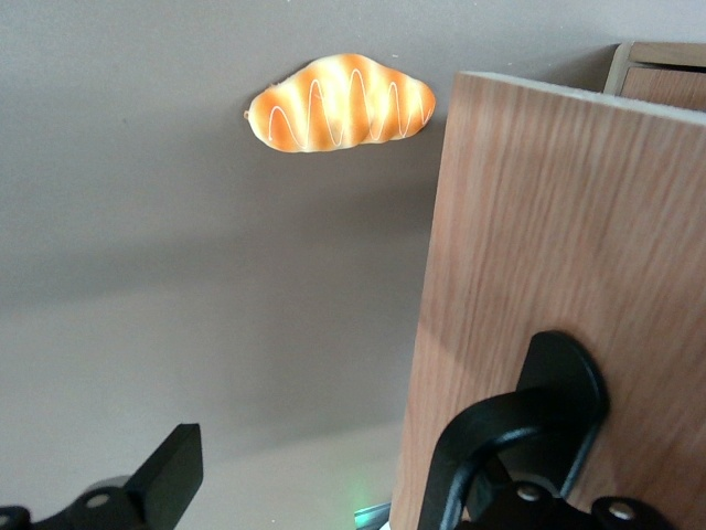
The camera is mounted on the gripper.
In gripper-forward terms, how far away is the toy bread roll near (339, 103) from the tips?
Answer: ~14.6 centimeters
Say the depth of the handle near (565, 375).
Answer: ~12.9 centimeters
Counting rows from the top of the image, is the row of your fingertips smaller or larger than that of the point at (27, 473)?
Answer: smaller
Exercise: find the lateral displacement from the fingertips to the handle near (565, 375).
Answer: right: 7.5 centimeters
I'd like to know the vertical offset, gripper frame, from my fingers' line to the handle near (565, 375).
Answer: up: 2.6 centimeters
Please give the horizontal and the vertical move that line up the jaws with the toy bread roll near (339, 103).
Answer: right: 0.1 centimeters, up: 14.2 centimeters
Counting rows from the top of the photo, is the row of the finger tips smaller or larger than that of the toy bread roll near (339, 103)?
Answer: larger
